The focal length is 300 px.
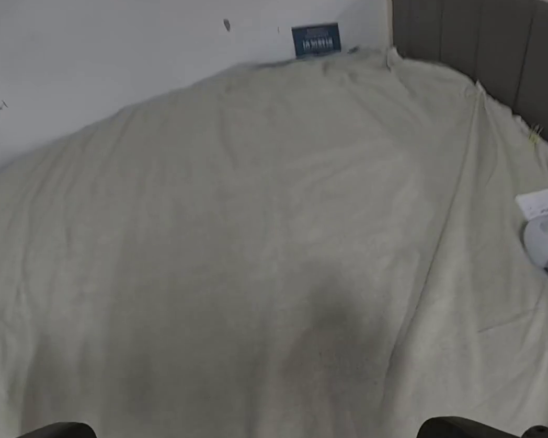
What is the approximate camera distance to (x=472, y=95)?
560mm

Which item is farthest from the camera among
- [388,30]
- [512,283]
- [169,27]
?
[388,30]

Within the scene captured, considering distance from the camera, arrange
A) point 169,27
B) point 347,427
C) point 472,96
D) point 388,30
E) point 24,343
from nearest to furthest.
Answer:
point 347,427, point 24,343, point 472,96, point 169,27, point 388,30

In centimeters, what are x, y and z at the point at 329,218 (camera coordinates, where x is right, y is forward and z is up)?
(7.1, 37.6, 0.1)

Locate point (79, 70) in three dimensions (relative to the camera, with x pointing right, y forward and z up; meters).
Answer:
(-0.722, 0.908, 0.611)

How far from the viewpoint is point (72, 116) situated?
1.01 meters

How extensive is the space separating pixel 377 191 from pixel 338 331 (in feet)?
0.70

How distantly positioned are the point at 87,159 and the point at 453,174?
2.648 ft

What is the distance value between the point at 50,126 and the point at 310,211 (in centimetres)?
123.2

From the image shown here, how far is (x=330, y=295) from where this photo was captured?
0.980ft

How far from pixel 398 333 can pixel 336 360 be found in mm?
67

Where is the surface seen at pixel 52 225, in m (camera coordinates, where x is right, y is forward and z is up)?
(-0.441, 0.489, 0.008)

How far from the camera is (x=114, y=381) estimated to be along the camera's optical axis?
258 mm

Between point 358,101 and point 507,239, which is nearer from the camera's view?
point 507,239

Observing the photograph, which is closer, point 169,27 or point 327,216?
point 327,216

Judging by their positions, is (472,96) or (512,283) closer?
(512,283)

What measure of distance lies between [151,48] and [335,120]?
806mm

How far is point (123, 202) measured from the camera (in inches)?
19.07

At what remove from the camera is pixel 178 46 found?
3.141 feet

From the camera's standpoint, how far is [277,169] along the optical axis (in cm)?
46.6

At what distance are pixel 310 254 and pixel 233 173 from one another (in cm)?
20.8

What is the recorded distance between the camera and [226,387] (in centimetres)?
24.5

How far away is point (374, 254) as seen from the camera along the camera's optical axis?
0.33 metres
